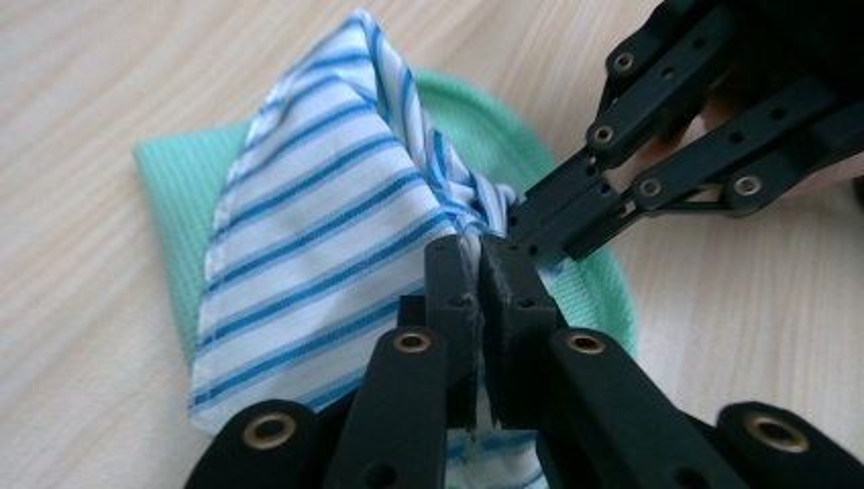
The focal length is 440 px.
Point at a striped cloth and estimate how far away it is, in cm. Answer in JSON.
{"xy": [351, 186], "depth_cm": 10.0}
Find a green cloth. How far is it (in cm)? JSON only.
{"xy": [184, 161], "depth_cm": 15.5}
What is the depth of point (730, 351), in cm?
17.6
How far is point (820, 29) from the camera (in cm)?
10.2
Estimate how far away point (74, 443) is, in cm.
12.0
